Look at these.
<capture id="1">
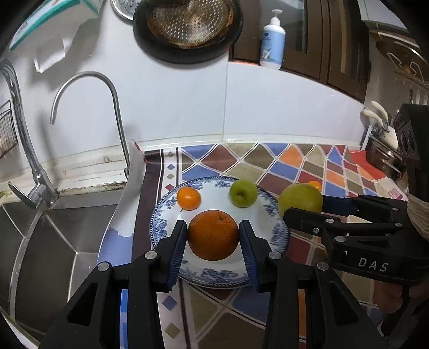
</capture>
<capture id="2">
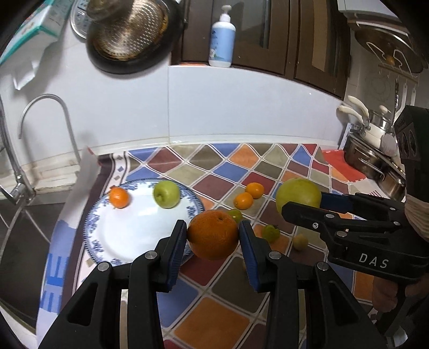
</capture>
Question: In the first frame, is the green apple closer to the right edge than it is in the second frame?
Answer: Yes.

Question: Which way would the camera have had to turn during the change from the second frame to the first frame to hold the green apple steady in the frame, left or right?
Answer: Right.

